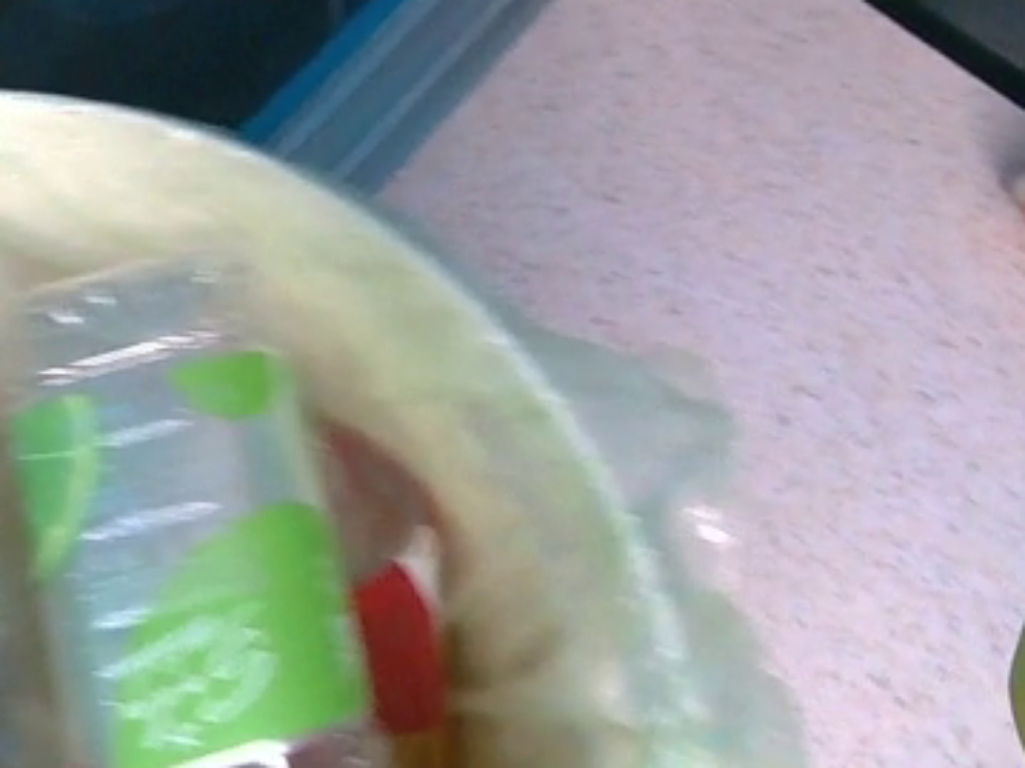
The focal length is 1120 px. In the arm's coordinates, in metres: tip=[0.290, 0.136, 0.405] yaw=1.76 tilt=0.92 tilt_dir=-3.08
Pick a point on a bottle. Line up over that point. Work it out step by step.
Bottle: pixel (226, 746)
Going straight down, the gripper lands at: (349, 700)
Offset right in the image ≈ -0.022 m
Offset up in the image ≈ -0.009 m
Image right, in the arm's axes = (cos(yaw), sin(yaw)) = (cos(1.76), sin(1.76)) = (-0.188, 0.982)
Image up, in the arm's axes = (-sin(yaw), cos(yaw)) = (-0.982, -0.188)
Move = offset right × image right + offset up × image up = -0.022 × (-0.188, 0.982) + (-0.009) × (-0.982, -0.188) = (0.013, -0.020) m
Target = tip + move = (0.290, 0.136) + (0.013, -0.020) = (0.303, 0.116) m
Length of the move = √(0.013² + (-0.020)²) = 0.024 m
Lined up before moving (within 0.02 m)? 0.024 ≥ 0.02, so no
